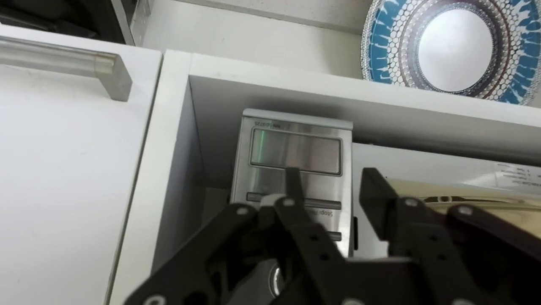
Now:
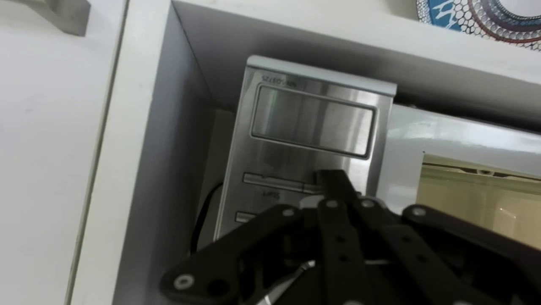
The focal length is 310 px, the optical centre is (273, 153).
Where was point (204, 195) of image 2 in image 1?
hidden
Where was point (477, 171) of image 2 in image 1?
[438, 198]
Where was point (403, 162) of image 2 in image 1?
hidden
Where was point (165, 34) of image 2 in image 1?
[184, 97]
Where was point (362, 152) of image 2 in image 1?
[336, 171]
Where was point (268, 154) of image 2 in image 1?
[264, 177]
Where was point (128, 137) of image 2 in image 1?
[157, 169]
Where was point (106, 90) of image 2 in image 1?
[141, 136]
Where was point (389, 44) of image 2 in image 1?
[341, 93]
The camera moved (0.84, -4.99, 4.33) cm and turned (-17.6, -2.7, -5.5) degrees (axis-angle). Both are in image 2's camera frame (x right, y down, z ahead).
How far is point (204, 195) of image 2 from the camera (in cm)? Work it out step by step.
In image 1: hidden, so can't triangulate
Depth by eye ≈ 50.5 cm
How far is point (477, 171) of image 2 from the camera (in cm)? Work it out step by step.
In image 1: (438, 198)
Lens distortion: small
Corrected for the turn = (438, 198) rotated by (17.6, 2.7, 5.5) degrees = (456, 119)
Parallax in y = 119 − 171 = -52 px
Pixels from centre = 119 − 153 = -34 px
Depth = (focal length × move down − pixels from centre × move ahead) / parallax = (310 × (-4.99) − (-34) × 4.33) / (-52) = (-1546.9 − (-147.22)) / (-52) = -1399.68 / (-52) = 26.9 cm
